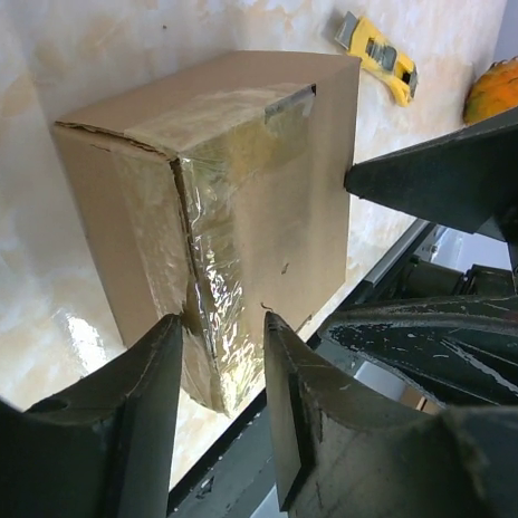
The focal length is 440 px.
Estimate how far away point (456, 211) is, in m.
0.19
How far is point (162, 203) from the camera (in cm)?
12.0
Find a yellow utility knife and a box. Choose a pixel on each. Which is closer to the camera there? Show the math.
Yellow utility knife: at (363, 41), depth ≈ 26.8 cm
Box: at (207, 172), depth ≈ 11.8 cm
Compare the depths: 11.8 < 26.8
Closer: box
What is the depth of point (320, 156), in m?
0.17
